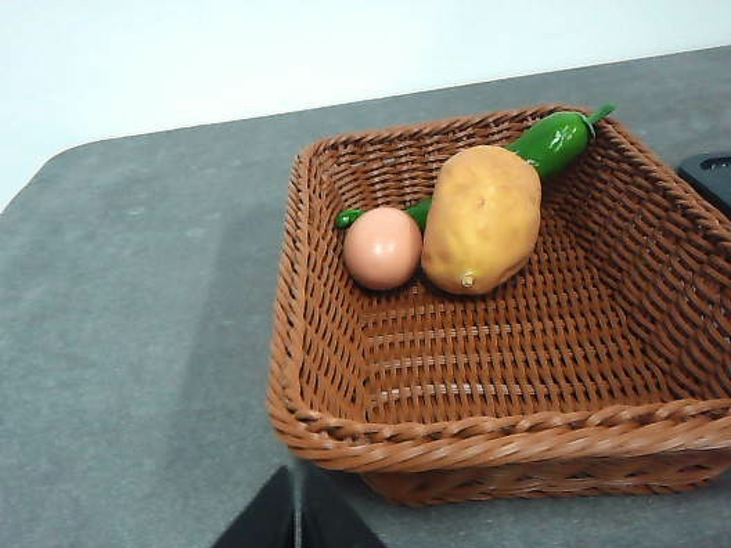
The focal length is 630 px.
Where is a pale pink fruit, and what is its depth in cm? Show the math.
Pixel: (384, 248)
Edge pixels: (377, 290), (387, 208)
Apparent span = √((387 − 377)² + (290 − 208)²) = 83 px
Real span ≈ 4.8 cm
Distance = focal length × real span ÷ apparent span = 630 × 4.8 ÷ 83 = 36.4 cm
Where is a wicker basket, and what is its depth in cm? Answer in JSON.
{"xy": [510, 443], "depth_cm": 19.1}
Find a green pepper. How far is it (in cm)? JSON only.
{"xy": [551, 139], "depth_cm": 37.3}
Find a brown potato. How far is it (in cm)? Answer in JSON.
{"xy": [482, 220], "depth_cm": 30.3}
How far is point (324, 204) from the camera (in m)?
0.385
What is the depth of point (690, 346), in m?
0.267
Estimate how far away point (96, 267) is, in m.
0.462
